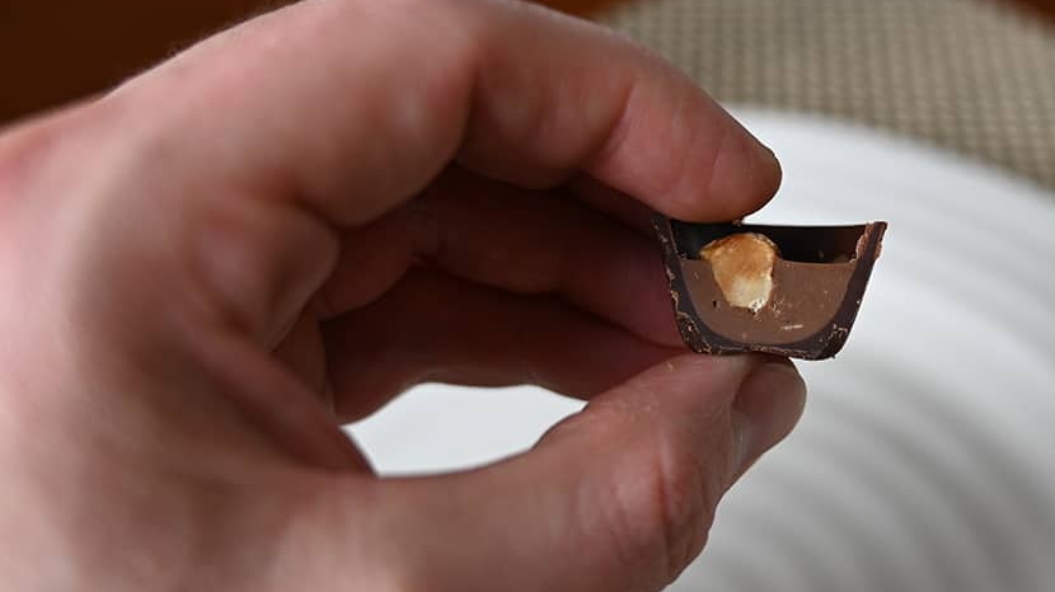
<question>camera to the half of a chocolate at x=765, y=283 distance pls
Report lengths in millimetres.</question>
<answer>I'd say 247 millimetres.</answer>
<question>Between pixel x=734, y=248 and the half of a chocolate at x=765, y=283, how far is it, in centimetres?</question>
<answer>About 0.7 centimetres apart.</answer>
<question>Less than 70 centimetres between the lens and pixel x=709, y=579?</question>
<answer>yep</answer>
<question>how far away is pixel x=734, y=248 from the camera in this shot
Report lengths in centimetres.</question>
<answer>About 25.1 centimetres.</answer>
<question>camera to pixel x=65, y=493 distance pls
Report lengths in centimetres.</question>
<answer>Approximately 19.8 centimetres.</answer>
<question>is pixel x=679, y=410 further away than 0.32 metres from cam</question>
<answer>nope</answer>
